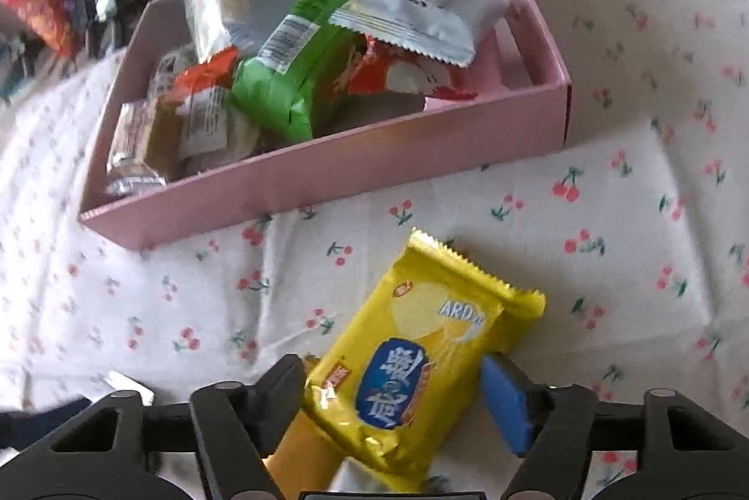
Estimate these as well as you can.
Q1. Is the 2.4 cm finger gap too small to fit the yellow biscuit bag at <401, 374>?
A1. Yes.

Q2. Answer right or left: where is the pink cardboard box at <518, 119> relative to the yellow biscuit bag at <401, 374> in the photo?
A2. Right.

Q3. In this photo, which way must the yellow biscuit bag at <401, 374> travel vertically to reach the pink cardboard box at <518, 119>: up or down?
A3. Up.

